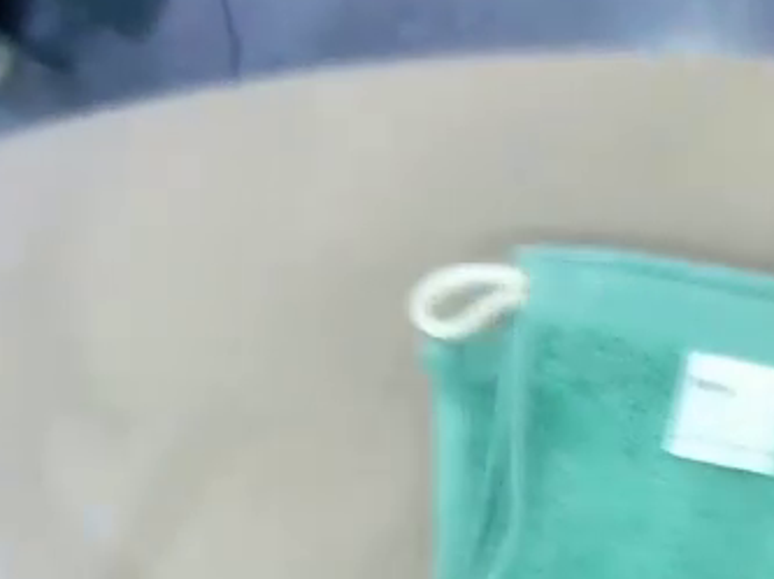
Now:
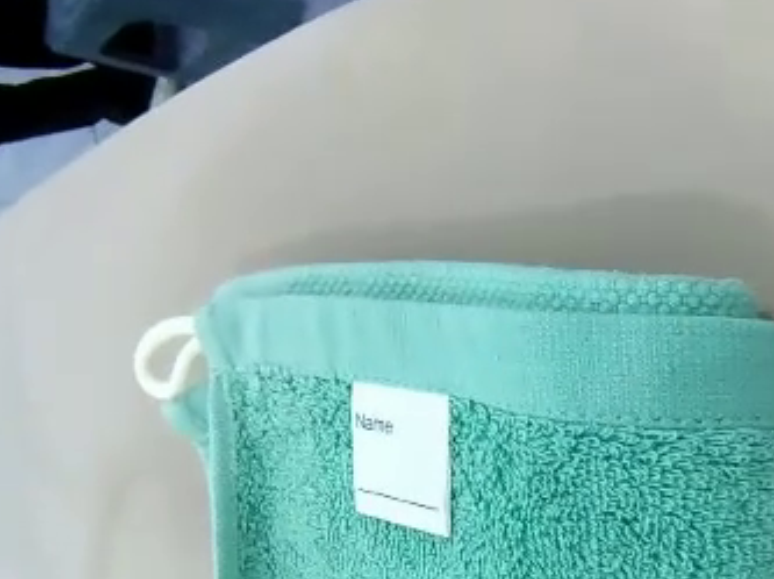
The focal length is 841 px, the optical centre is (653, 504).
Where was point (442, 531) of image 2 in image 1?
[771, 471]
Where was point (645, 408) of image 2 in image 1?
out of view
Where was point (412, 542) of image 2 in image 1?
[731, 480]
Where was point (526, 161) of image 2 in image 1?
out of view
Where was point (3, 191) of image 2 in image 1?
out of view
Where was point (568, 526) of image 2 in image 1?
out of view
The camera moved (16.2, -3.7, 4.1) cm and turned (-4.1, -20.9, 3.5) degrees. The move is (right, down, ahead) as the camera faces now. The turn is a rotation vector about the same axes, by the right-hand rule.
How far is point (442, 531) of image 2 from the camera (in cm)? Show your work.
In image 1: (771, 471)
Lens distortion: small
Corrected for the turn = (771, 471) rotated by (4.1, 20.9, -3.5) degrees = (1114, 383)
Parallax in x = 1114 - 442 = 672 px
Pixels from centre = 1114 - 653 = 461 px
Depth = (focal length * move right - pixels from centre * move ahead) / parallax = (841 * 16.2 - 461 * 4.1) / 672 = (13624.2 - 1890.1) / 672 = 11734.1 / 672 = 17.5 cm
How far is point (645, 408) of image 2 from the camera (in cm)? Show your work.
In image 1: out of view, so can't triangulate
Depth ~ 14.5 cm
